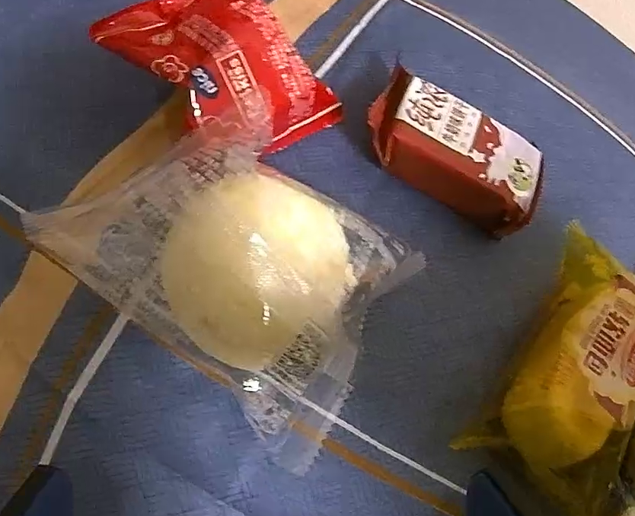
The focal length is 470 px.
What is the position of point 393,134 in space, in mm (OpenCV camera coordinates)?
(29, -47, 172)

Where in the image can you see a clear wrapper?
[247,271]

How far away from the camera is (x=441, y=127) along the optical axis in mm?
177

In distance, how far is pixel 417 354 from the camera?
16.2cm

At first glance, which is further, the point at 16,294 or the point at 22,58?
the point at 22,58

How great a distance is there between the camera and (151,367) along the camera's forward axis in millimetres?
141

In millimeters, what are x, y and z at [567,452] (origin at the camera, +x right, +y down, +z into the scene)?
(83, 58, 127)

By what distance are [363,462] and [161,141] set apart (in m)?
0.141

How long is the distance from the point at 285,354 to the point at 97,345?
6.6 centimetres

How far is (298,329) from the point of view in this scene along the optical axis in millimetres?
122

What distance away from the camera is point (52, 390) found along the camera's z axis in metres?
0.130

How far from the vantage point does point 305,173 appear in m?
0.182

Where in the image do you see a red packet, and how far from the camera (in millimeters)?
(224,58), 147 millimeters

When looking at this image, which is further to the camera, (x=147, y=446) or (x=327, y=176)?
(x=327, y=176)

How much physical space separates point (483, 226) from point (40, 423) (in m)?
0.182

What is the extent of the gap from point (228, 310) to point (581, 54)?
1.027ft

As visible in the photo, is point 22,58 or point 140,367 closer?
point 140,367

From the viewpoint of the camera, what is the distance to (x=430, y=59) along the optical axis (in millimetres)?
227

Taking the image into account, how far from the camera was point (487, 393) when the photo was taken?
16.1 centimetres

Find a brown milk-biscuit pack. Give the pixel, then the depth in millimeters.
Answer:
[460,157], 173 millimeters
